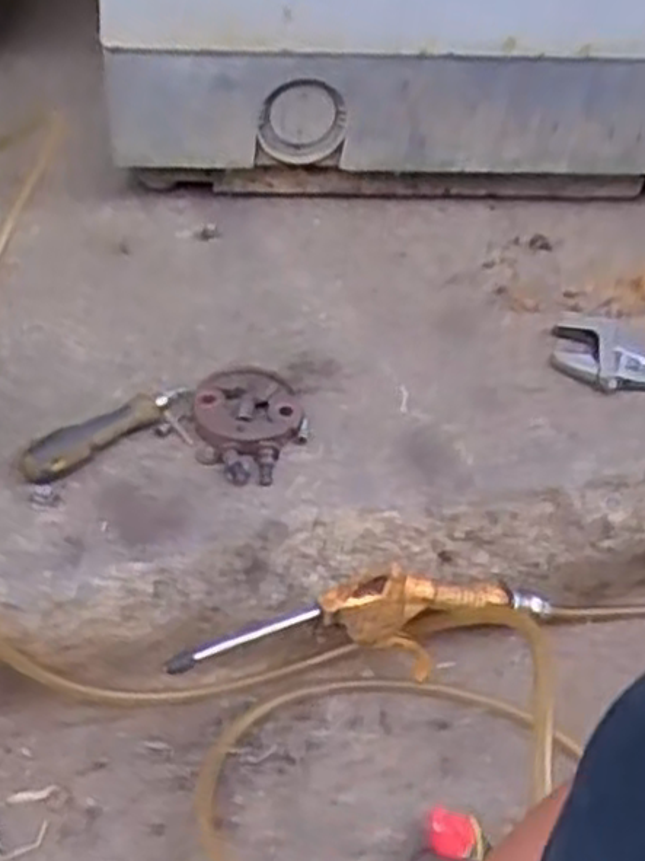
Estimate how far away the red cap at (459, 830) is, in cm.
62.4
